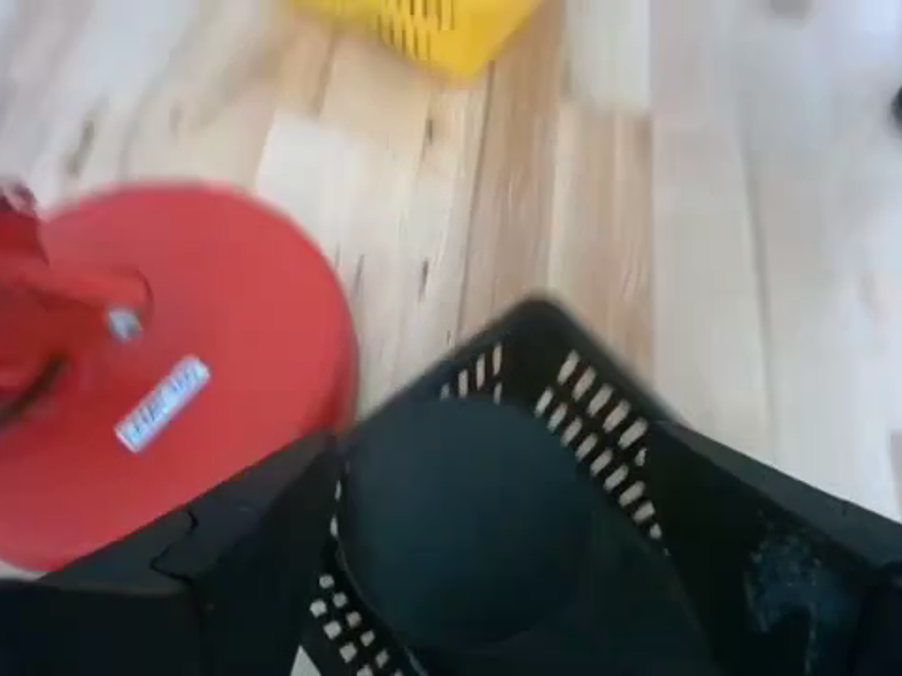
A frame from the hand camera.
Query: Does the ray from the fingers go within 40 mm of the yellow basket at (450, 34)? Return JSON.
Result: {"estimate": false}
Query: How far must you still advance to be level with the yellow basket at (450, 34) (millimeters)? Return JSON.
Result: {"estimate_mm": 204}
